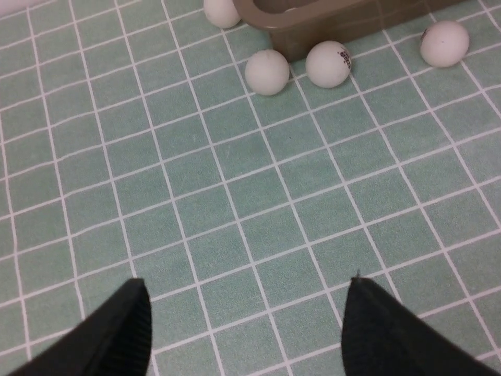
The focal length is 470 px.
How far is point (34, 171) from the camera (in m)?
0.435
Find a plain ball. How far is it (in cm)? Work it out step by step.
Location: (445, 39)
Opposite edges: (420, 44), (468, 44)
Span in the image = 468 − 420 = 48 px
True span ≈ 3.9 cm
Depth = focal length × true span / span in the image = 470 × 3.9 / 48 = 38.2 cm
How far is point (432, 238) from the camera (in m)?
0.367
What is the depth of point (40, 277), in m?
0.393
